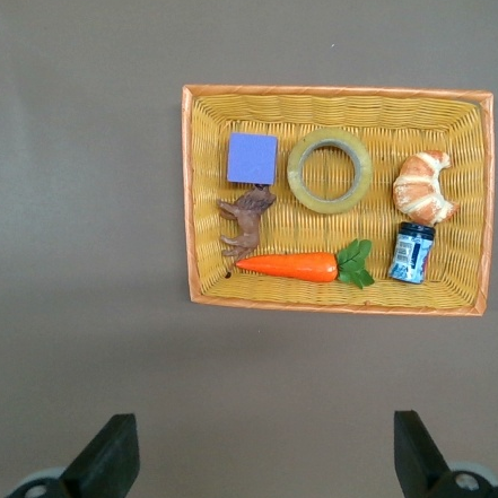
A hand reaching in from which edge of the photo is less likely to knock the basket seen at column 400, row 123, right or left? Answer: left
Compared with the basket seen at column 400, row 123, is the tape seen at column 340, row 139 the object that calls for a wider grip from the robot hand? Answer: no
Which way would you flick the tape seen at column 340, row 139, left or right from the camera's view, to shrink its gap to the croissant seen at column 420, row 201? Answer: right
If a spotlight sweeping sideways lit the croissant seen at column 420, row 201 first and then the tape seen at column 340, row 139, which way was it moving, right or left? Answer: left
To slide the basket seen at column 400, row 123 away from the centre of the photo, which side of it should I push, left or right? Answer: left
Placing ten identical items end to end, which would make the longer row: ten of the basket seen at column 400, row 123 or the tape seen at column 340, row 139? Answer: the basket
